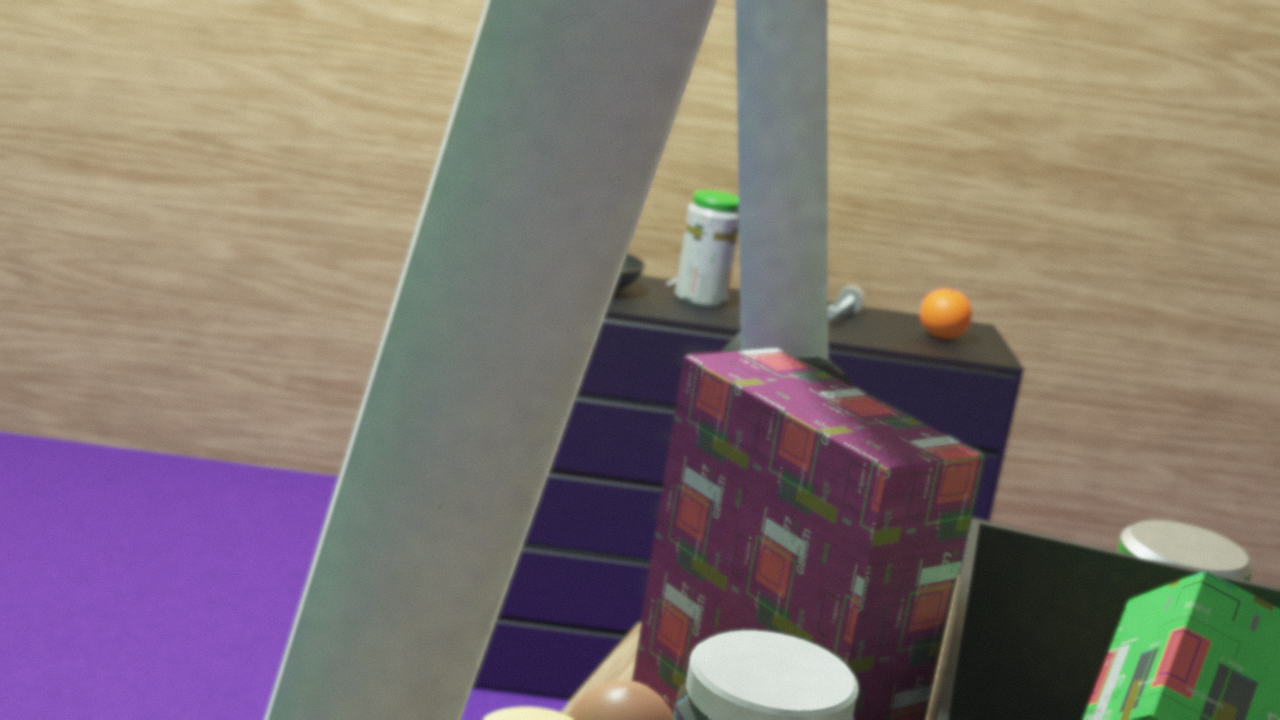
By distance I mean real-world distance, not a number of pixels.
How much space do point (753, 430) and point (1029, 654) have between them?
0.777 feet

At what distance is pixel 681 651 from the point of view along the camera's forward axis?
0.920 metres

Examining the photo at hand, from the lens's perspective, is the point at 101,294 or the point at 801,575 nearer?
the point at 801,575

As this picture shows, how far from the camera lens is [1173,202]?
3.023 metres

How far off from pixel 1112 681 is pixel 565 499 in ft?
5.406

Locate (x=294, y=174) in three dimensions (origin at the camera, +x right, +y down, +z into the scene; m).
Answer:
(-0.587, -0.315, 2.992)

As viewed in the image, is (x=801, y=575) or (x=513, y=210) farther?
(x=801, y=575)

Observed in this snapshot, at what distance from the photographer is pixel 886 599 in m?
0.818

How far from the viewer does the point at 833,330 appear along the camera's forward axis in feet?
7.928

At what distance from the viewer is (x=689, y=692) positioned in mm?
710

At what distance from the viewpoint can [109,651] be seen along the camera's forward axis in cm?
245.6

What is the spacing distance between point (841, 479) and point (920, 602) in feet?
0.245

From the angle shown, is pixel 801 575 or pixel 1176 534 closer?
pixel 801 575

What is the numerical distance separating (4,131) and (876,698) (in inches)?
98.13

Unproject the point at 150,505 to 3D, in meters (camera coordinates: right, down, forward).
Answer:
(-0.814, 0.242, 2.929)

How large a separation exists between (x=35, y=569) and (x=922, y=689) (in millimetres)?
2086

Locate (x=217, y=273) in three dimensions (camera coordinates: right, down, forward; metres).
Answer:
(-0.730, -0.149, 3.044)

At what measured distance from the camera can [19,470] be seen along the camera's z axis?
298.5 cm

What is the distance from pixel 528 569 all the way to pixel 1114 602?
1.552 m

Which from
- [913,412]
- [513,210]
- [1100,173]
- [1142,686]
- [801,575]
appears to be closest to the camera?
[513,210]

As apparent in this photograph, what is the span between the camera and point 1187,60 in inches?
116.07

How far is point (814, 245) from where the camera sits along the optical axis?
983mm

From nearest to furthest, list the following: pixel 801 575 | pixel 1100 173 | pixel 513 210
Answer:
pixel 513 210, pixel 801 575, pixel 1100 173
